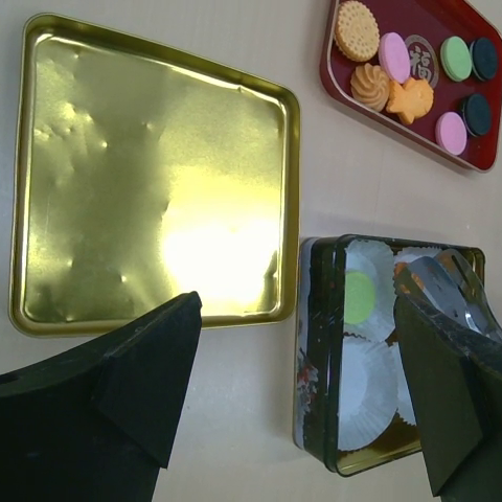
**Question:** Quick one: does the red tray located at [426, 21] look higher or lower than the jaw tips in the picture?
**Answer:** higher

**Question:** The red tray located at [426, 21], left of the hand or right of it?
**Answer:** right

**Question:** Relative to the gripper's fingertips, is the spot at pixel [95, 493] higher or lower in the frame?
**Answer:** lower

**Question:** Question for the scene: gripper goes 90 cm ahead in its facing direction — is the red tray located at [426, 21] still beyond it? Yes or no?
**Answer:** no

